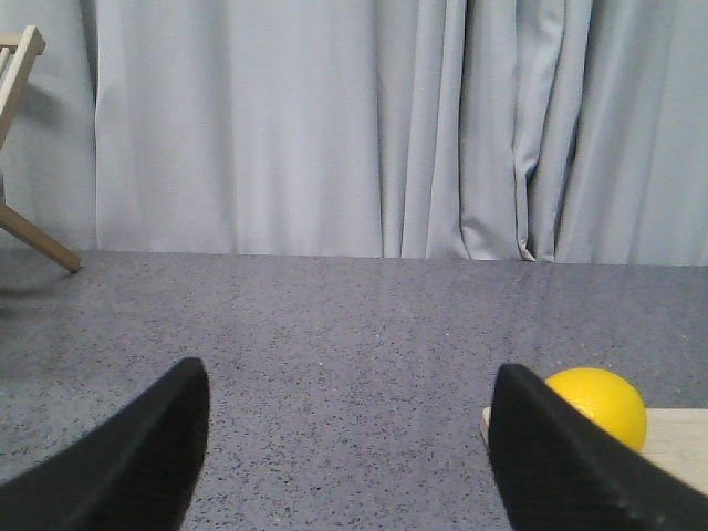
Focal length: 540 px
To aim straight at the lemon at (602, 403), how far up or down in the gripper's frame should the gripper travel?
down 13.9 centimeters
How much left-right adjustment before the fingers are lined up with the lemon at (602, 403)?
right 15.6 centimeters
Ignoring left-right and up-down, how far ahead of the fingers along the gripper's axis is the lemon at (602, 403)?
18.4 centimeters
